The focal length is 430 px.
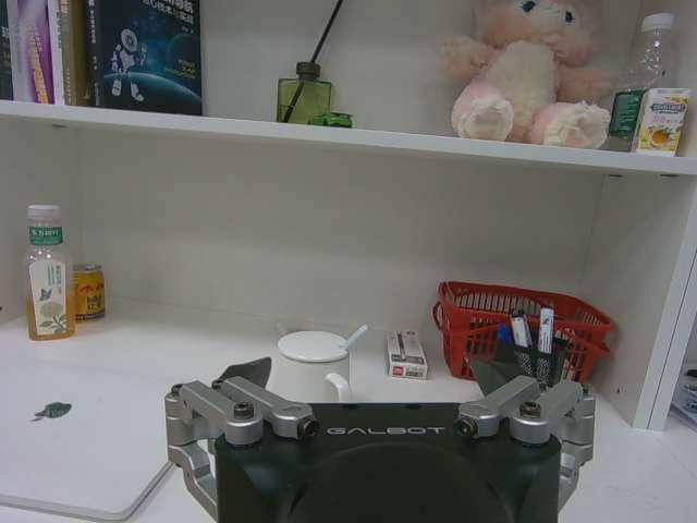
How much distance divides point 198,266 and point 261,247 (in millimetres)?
136

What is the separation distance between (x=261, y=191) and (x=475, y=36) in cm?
44.2

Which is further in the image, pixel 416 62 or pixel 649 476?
pixel 416 62

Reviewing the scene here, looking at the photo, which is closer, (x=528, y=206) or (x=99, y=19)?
(x=99, y=19)

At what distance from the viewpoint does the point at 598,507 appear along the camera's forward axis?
415 mm

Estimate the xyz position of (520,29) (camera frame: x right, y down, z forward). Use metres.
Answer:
(0.243, -0.341, 0.610)

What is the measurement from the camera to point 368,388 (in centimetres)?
60.6

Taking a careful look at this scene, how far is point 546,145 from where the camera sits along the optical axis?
545mm

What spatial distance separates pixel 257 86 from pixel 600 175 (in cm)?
61.4

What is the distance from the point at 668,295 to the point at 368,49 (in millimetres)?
578

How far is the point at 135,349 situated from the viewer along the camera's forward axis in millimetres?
657

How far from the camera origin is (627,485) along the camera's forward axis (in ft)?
1.475

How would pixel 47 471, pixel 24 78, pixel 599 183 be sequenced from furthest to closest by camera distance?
pixel 599 183 > pixel 24 78 > pixel 47 471

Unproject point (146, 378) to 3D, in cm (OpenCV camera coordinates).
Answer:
(-26.3, 14.3, 55.0)

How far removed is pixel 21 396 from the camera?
0.485m

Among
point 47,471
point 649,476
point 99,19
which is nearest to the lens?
point 47,471

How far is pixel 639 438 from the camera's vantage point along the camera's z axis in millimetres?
540

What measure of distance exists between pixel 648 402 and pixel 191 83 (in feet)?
2.774

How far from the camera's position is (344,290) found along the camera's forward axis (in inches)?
32.15

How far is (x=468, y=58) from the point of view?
621 millimetres

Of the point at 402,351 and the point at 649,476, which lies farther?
the point at 402,351

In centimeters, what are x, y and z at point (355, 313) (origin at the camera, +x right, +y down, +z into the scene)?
(0.9, 8.7, 82.4)

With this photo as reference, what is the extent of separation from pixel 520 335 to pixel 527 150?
0.231 metres
